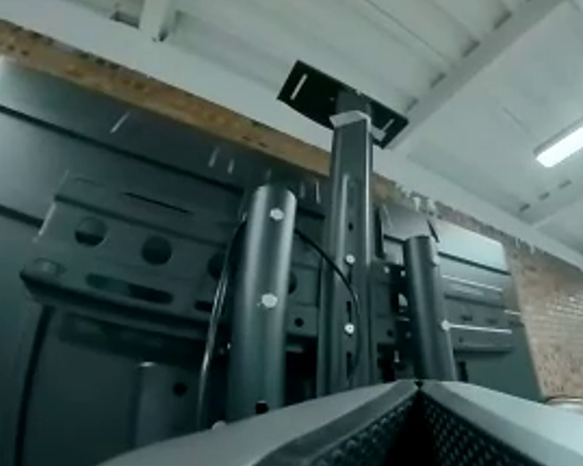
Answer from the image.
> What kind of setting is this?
Indoors, under a white beamed ceiling
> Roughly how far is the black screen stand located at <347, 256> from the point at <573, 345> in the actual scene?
approx. 298cm
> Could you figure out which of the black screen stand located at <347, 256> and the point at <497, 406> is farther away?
the black screen stand located at <347, 256>
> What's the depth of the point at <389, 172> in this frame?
approx. 183cm
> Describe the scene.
The view looks up at the back of a large dark panel held by a bracket and upright posts, with thin dark cabling between them. A flat black plate with slots sits at the top of the central post. Behind it are a brick wall and a white ceiling with a lit strip light.
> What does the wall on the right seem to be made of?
Brick
